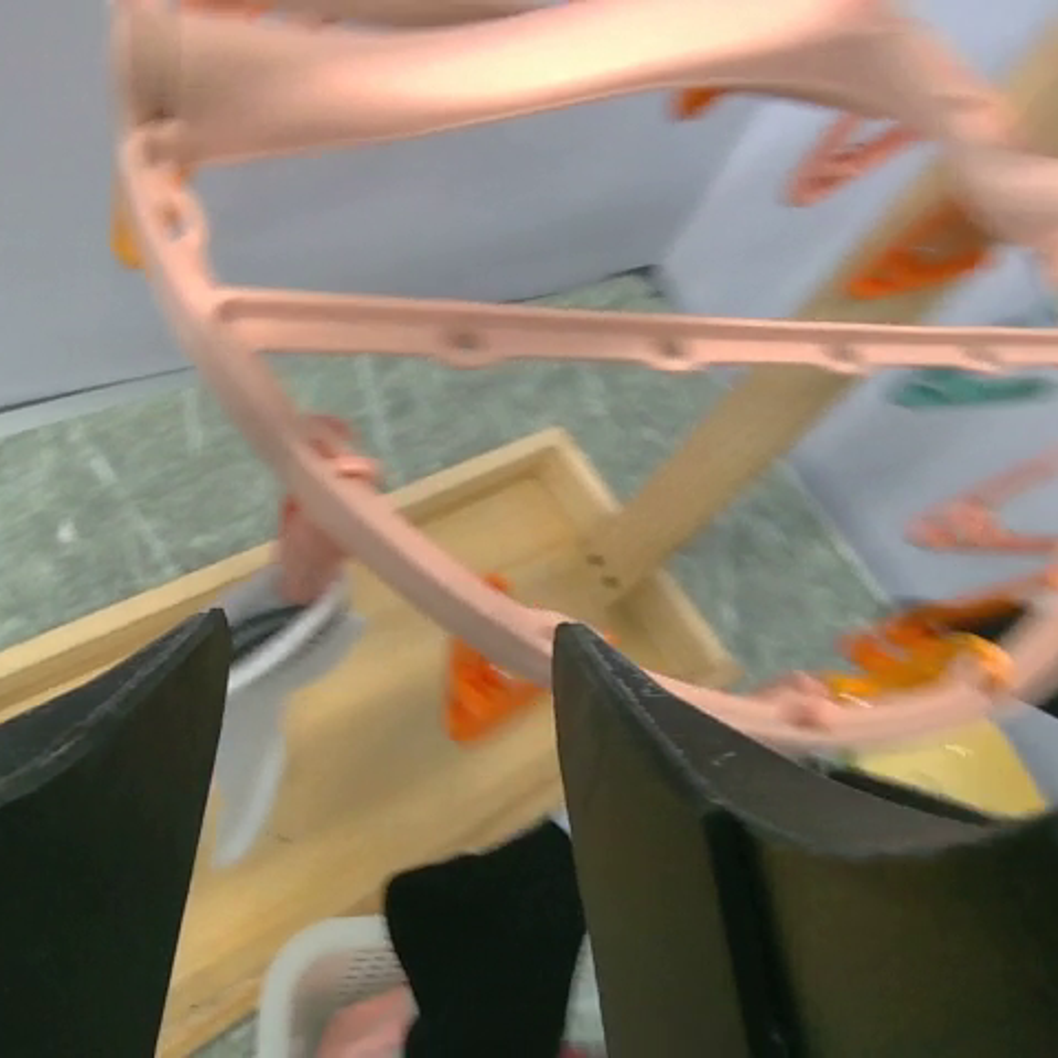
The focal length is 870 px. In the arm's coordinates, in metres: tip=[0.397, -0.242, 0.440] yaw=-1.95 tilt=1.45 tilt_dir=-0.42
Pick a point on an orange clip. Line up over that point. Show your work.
Orange clip: pixel (944, 247)
Going straight down, the gripper lands at: (213, 942)
Error right in the image ≈ 0.246 m
Error up in the image ≈ 0.235 m
Image right, in the arm's axes = (cos(yaw), sin(yaw)) = (cos(-1.95), sin(-1.95)) = (-0.370, -0.929)
Image up, in the arm's axes = (-sin(yaw), cos(yaw)) = (0.929, -0.370)
Move = error right × image right + error up × image up = 0.246 × (-0.370, -0.929) + 0.235 × (0.929, -0.370) = (0.127, -0.315) m
Target = tip + move = (0.397, -0.242) + (0.127, -0.315) = (0.524, -0.557) m
Distance to move = √(0.127² + (-0.315)²) = 0.340 m
Already lined up (within 0.02 m)? 0.340 ≥ 0.02, so no
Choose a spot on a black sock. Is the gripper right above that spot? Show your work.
Black sock: pixel (483, 926)
Going straight down, the gripper lands at: (213, 942)
Error right in the image ≈ 0.100 m
Error up in the image ≈ -0.010 m
Image right, in the arm's axes = (cos(yaw), sin(yaw)) = (cos(-1.95), sin(-1.95)) = (-0.370, -0.929)
Image up, in the arm's axes = (-sin(yaw), cos(yaw)) = (0.929, -0.370)
Move = error right × image right + error up × image up = 0.100 × (-0.370, -0.929) + (-0.010) × (0.929, -0.370) = (-0.046, -0.089) m
Target = tip + move = (0.397, -0.242) + (-0.046, -0.089) = (0.351, -0.331) m
Distance to move = √((-0.046)² + (-0.089)²) = 0.100 m
Lined up (within 0.02 m)? 0.100 ≥ 0.02, so no
